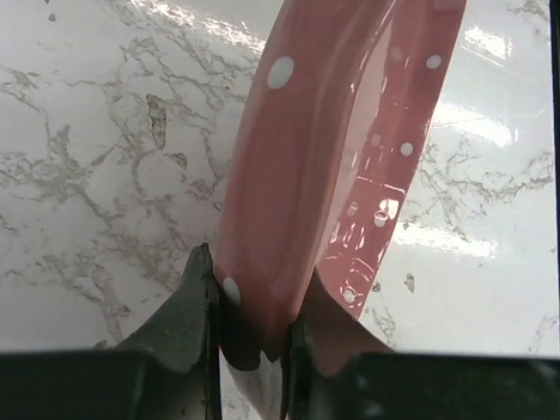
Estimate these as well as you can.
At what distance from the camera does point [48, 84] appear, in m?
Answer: ~0.200 metres.
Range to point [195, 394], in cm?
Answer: ~7.7 centimetres.
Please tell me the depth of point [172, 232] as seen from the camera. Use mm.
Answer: ~216 millimetres.
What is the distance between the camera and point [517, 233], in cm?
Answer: ~32.9 centimetres.
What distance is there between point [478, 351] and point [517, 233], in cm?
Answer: ~9.0 centimetres.
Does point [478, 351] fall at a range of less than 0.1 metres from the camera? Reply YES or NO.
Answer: NO.
